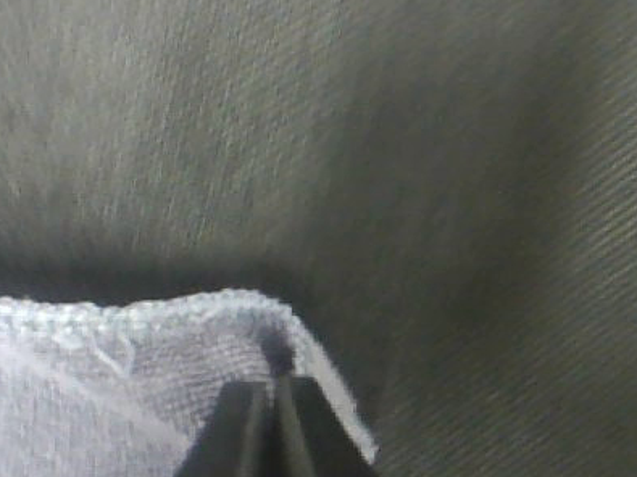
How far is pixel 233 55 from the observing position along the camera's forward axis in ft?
0.489

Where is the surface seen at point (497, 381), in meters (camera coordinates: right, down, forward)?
(0.035, 0.028, 0.164)

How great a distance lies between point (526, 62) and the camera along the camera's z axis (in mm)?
161

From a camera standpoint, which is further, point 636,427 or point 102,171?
point 636,427

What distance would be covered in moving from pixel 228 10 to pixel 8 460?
91mm

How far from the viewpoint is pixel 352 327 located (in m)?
0.157

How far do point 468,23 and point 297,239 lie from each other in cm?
5.3

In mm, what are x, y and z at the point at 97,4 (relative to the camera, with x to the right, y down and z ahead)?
(-40, -42, 144)

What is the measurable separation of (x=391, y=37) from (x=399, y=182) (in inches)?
1.09

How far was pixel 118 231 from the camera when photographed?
0.147 metres

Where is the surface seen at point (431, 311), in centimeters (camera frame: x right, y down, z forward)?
(2.2, 1.4, 16.0)

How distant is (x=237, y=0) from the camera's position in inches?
5.85

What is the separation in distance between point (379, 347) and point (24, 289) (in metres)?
0.068

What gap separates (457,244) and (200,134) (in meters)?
0.054

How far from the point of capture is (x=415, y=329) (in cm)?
16.0

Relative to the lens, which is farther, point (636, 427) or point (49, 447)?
point (636, 427)

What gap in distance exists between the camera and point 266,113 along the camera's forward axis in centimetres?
15.1

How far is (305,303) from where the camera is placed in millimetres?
154

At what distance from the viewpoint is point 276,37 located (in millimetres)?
151

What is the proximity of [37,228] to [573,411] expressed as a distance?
0.111 metres
